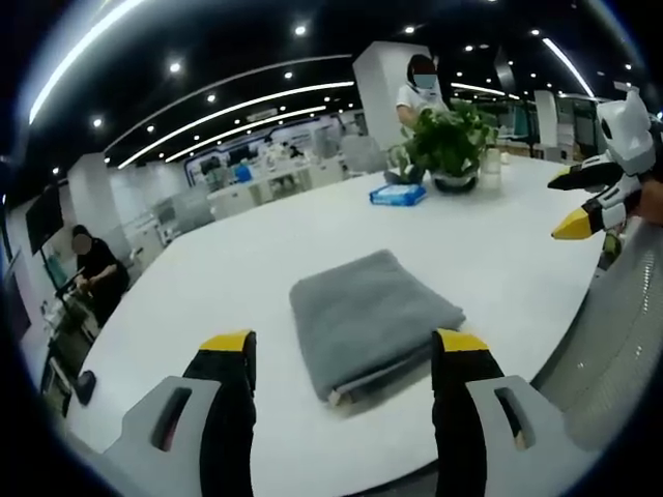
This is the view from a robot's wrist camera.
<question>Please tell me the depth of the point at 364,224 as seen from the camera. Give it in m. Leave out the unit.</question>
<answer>0.636</answer>
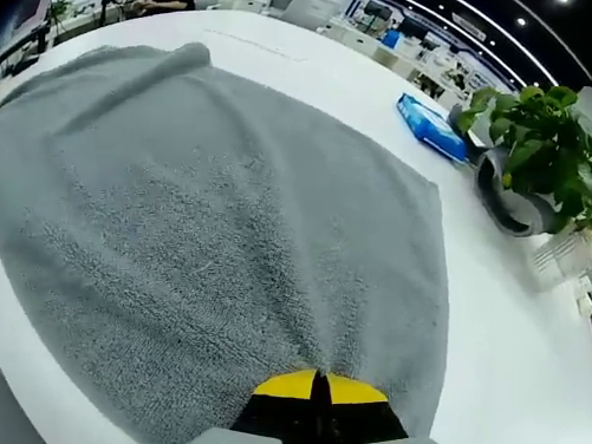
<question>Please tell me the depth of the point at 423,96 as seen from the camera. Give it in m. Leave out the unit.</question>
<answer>0.700</answer>
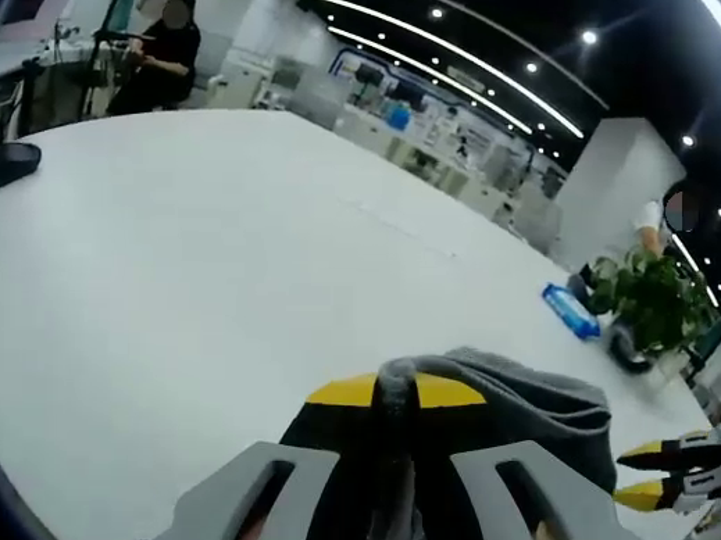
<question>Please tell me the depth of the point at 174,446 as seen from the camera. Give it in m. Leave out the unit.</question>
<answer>0.126</answer>
